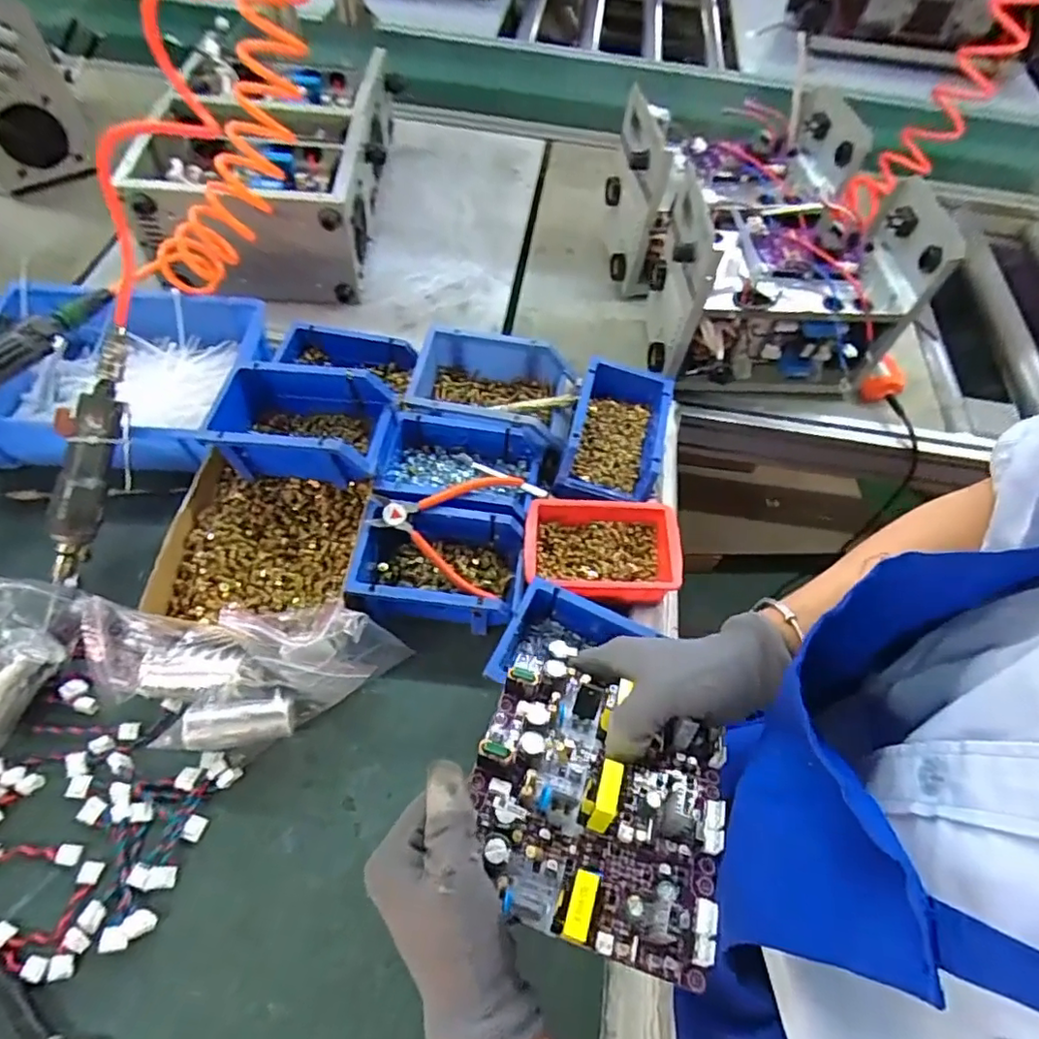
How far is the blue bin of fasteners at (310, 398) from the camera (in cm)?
57.9
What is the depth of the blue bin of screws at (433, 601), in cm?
56.6
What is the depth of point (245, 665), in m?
0.425
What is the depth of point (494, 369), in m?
0.642
